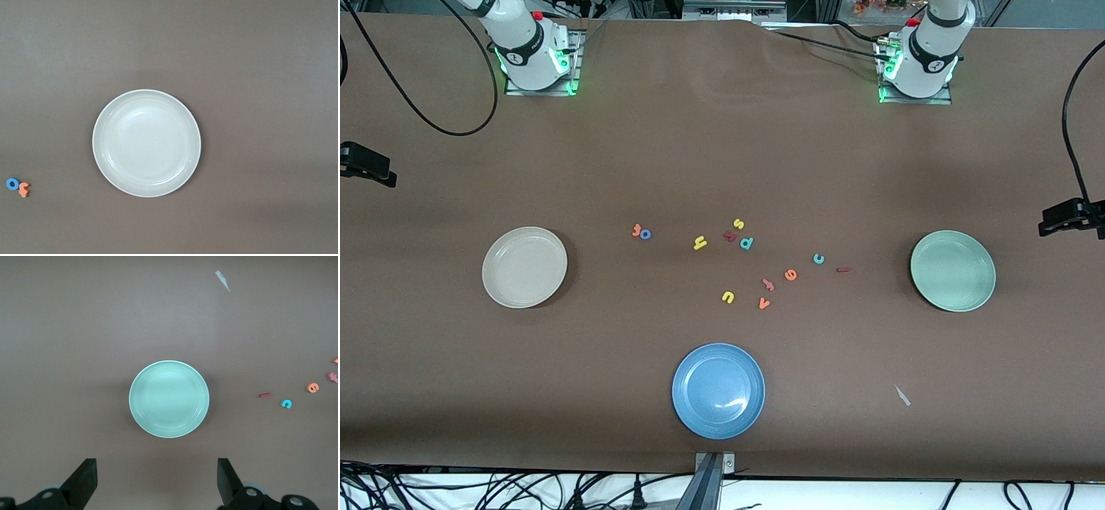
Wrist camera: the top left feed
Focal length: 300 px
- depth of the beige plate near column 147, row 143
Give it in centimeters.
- It's 56.5 centimeters away.
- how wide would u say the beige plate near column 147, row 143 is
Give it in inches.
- 7.9 inches
